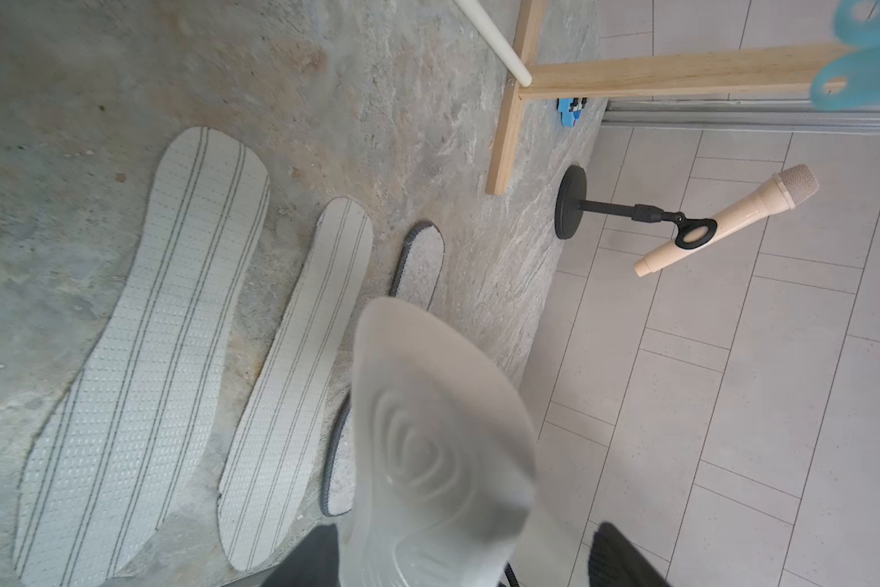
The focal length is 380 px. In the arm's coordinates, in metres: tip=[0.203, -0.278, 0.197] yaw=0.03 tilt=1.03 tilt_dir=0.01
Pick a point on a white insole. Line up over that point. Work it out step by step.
White insole: at (118, 449)
Going straight down, the gripper lands at: (130, 335)
Error right in the image ≈ -0.022 m
Error up in the image ≈ -0.049 m
Image right, in the arm's axes = (cos(yaw), sin(yaw)) = (cos(0.03), sin(0.03)) = (1.000, 0.030)
Image up, in the arm's axes = (-sin(yaw), cos(yaw)) = (-0.030, 1.000)
Move = error right × image right + error up × image up = -0.022 × (1.000, 0.030) + (-0.049) × (-0.030, 1.000) = (-0.021, -0.050) m
Target = tip + move = (0.203, -0.278) + (-0.021, -0.050) = (0.182, -0.328) m
Distance to move = √((-0.021)² + (-0.050)²) = 0.054 m
Lined up before moving (within 0.02 m)? 0.054 ≥ 0.02, so no
